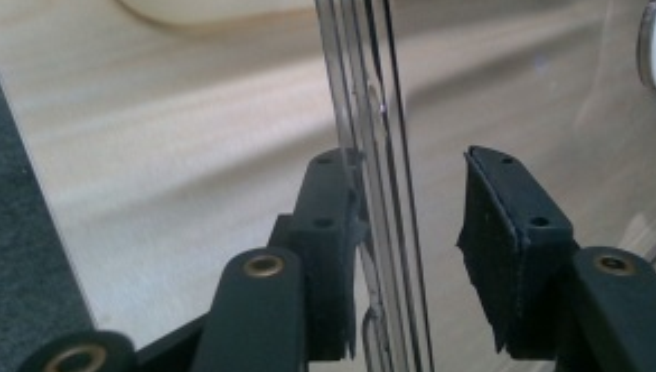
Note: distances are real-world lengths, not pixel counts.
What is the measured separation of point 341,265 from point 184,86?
116mm

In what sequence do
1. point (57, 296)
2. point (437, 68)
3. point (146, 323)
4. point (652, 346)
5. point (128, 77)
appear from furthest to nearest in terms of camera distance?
point (57, 296) > point (437, 68) > point (128, 77) > point (146, 323) > point (652, 346)

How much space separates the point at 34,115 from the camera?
0.494ft

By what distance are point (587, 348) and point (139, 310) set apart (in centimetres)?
11.2

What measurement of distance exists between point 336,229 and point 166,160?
0.096 m

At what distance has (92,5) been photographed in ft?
0.573

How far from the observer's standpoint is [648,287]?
63 mm

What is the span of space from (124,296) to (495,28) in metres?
0.214

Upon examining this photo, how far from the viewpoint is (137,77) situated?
6.55 inches

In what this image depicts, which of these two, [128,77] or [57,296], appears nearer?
[128,77]

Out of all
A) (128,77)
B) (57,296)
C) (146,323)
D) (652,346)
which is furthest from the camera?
(57,296)

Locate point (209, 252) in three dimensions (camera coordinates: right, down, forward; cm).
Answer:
(-3.5, 1.9, 14.9)

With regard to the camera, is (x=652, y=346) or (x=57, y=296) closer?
(x=652, y=346)

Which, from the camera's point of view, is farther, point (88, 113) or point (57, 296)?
point (57, 296)

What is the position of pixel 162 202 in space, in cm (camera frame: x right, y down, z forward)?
(-4.9, 0.5, 15.1)

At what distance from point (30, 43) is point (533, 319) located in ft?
0.552

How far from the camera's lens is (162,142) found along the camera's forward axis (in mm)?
159

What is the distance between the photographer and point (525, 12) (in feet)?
0.865

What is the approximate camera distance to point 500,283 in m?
0.081

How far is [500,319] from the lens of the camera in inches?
3.23

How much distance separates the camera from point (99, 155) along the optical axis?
0.494 feet

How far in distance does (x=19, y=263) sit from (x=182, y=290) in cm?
71.4

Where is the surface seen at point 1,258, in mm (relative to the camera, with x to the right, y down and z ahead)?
(-458, 101, 724)
